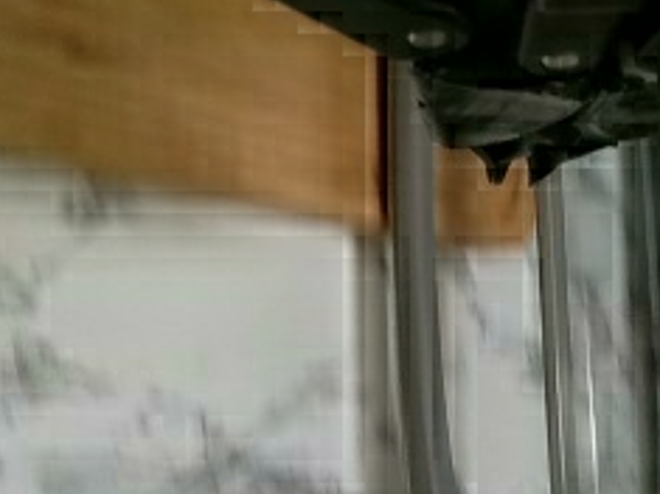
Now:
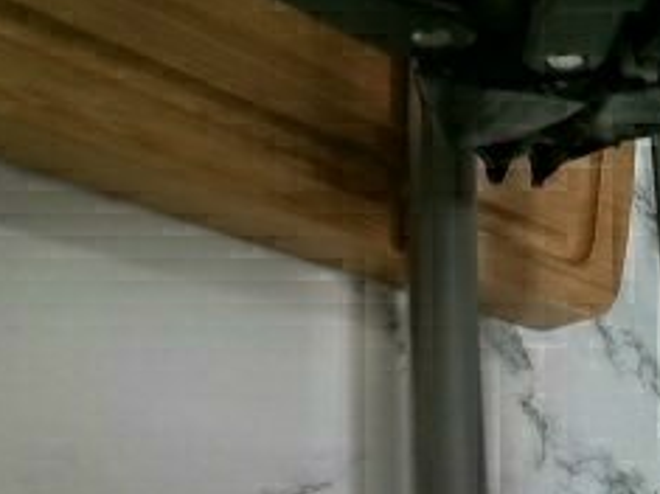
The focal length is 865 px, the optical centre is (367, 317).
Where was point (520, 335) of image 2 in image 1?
[469, 259]
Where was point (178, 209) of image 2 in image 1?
[247, 207]
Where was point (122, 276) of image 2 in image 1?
[217, 252]
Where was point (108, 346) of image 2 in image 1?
[213, 296]
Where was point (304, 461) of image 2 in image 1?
[330, 356]
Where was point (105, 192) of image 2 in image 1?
[204, 201]
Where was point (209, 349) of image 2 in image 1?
[270, 292]
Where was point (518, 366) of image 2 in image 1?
[465, 282]
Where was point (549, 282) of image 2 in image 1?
[484, 229]
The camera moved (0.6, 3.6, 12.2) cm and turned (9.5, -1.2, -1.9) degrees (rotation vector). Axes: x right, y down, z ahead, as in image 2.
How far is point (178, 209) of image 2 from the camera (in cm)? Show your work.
Match in image 1: (247, 207)
Lens distortion: small
Without the rotation = (247, 207) rotated by (-9.5, 1.2, 1.9) degrees = (268, 348)
Disparity in y = 348 − 209 = 139 px
Pixels from centre = 348 − 317 = 31 px
Depth = (focal length × move down − pixels from centre × move ahead) / disparity = (865 × 3.6 − 31 × 12.2) / 139 = (3114 − 378.2) / 139 = 2735.8 / 139 = 19.7 cm
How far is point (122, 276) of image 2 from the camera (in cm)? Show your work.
Match in image 1: (217, 252)
Lens distortion: small
Without the rotation = (217, 252) rotated by (-9.5, 1.2, 1.9) degrees = (235, 391)
Disparity in y = 391 − 276 = 115 px
Pixels from centre = 391 − 317 = 74 px
Depth = (focal length × move down − pixels from centre × move ahead) / disparity = (865 × 3.6 − 74 × 12.2) / 115 = (3114 − 902.8) / 115 = 2211.2 / 115 = 19.2 cm
